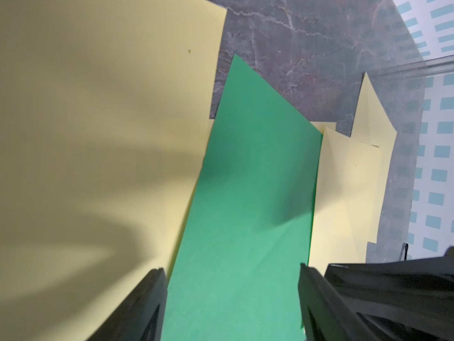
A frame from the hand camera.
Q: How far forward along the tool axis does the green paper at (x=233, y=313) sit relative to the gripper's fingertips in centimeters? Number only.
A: 2.3
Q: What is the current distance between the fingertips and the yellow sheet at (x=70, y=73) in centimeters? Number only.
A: 10.2
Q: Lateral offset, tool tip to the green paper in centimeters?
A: 0.3 to the right
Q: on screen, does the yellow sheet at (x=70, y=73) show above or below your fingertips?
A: above
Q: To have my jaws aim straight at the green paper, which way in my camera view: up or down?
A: down
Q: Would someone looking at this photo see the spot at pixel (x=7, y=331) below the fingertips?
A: yes
